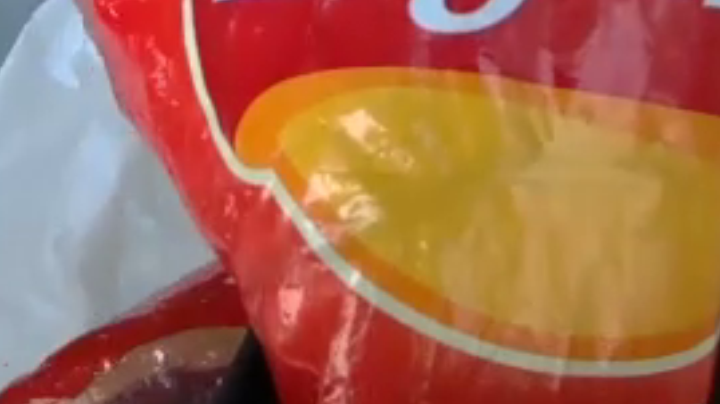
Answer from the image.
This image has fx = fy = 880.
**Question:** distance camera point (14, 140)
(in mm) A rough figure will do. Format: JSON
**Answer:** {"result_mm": 217}

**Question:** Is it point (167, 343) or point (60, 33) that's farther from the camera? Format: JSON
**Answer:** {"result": "point (60, 33)"}

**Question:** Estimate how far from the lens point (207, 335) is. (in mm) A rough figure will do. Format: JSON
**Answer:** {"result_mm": 107}

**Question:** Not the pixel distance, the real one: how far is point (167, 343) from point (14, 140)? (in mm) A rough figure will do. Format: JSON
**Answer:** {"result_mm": 128}

